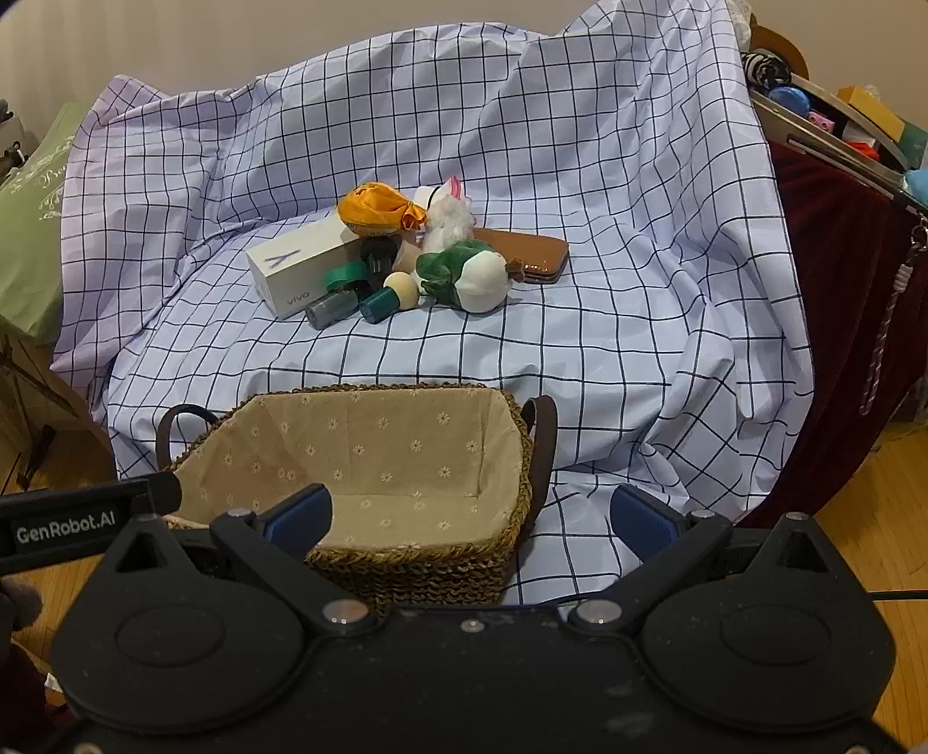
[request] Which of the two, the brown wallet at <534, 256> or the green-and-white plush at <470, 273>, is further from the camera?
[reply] brown wallet
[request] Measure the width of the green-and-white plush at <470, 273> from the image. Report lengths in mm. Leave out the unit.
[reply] 79
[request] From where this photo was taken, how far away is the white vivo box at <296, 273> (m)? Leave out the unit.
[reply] 0.404
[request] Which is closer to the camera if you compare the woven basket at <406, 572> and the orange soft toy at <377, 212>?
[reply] woven basket
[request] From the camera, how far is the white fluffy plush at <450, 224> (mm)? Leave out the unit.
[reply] 423
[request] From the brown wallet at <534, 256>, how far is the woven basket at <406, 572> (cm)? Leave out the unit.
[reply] 35.3
